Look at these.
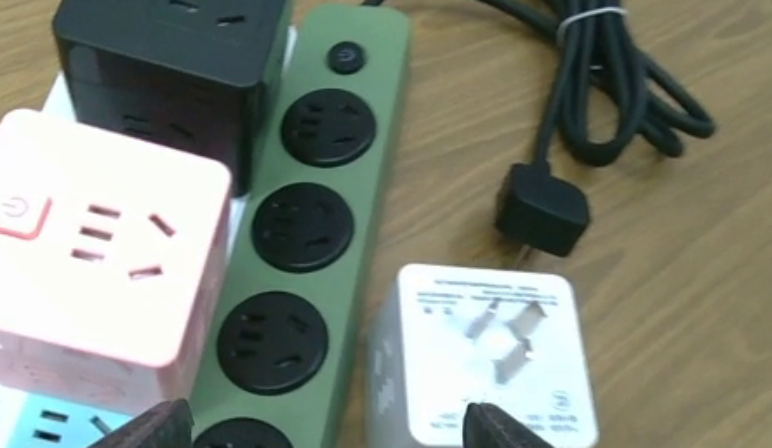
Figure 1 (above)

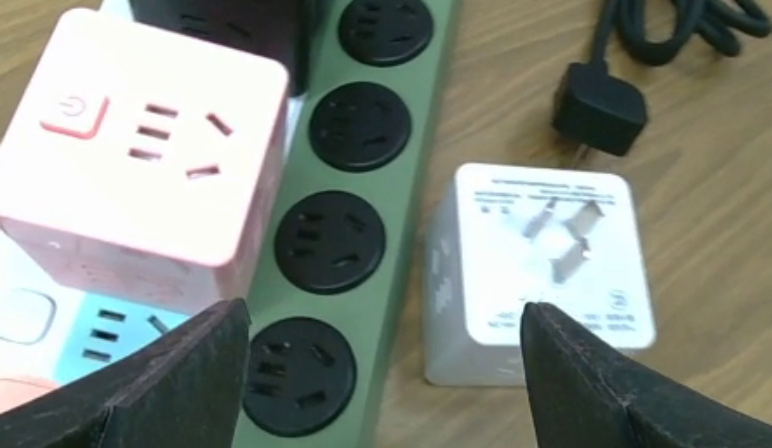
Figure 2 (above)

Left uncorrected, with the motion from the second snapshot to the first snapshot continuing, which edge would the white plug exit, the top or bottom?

Bottom

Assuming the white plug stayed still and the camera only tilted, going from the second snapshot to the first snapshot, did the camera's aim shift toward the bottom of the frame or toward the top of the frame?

Toward the top of the frame

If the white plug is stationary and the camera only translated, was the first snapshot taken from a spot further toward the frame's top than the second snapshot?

Yes

